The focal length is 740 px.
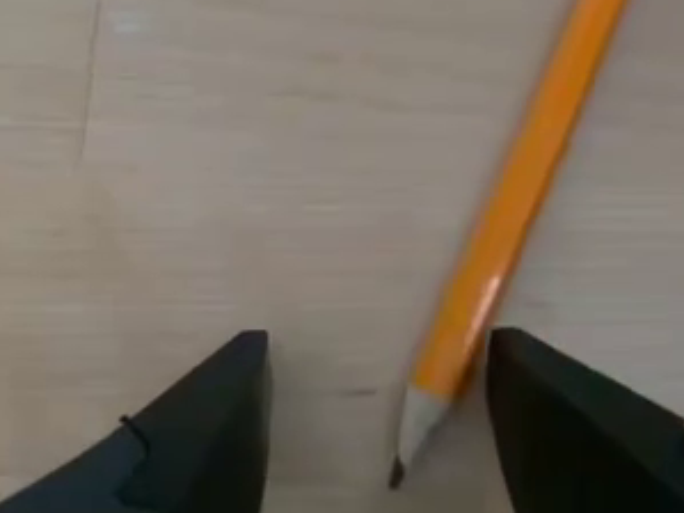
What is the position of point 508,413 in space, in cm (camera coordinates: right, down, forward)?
(2.1, 2.0, 9.7)

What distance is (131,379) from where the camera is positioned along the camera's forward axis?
0.343ft

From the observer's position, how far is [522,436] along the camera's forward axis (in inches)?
3.66

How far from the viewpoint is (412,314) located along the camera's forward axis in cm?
11.1

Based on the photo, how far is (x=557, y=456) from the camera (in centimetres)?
8.3

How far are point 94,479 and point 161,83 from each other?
71 millimetres

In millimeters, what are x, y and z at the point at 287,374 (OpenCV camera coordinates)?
(-8, 17, 108)

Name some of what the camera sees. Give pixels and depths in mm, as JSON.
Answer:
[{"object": "orange pencil", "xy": [554, 127], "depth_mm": 116}]

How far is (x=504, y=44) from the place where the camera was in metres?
0.122

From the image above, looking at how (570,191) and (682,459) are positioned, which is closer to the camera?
(682,459)

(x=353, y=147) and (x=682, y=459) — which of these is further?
(x=353, y=147)

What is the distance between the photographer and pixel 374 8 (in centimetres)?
12.1

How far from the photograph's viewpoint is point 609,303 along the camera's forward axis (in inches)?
4.49

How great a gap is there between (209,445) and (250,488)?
0.021 metres

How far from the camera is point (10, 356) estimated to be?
0.103 meters

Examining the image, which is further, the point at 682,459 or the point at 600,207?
the point at 600,207

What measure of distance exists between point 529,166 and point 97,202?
0.066 m

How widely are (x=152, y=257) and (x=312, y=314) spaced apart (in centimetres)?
2.5
